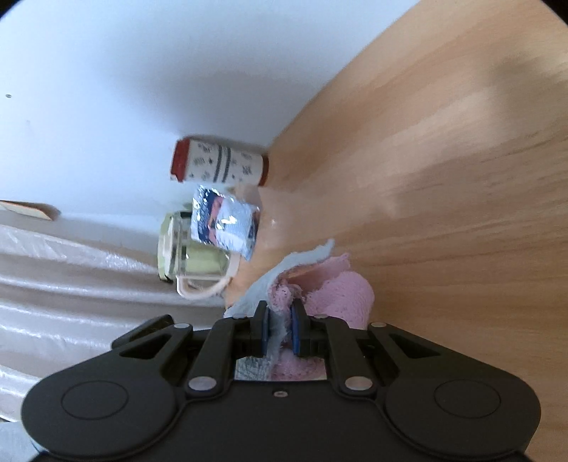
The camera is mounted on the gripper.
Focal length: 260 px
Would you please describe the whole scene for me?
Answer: The view looks past a black two-sided gripper at a light wooden surface, where pink and pale grey-blue cloth is bunched between its jaws. Beyond the cloth are a clear container with something green, a shiny blue and silver packet, and a white cylinder with a red end. The scene is tilted, with a pale wall at the top left and whitish folded material at the left edge.
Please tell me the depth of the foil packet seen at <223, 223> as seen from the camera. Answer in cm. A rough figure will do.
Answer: 53
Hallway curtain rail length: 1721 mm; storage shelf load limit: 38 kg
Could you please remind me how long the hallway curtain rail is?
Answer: It is 1721 mm.
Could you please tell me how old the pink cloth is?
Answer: I'm afraid the photo can't tell me its age.
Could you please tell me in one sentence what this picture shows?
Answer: A black gripper is holding or touching bunched pink and pale grey-blue cloth on a wooden surface, with a few small items near a white wall behind it.
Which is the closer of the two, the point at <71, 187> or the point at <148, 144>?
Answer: point at <148, 144>
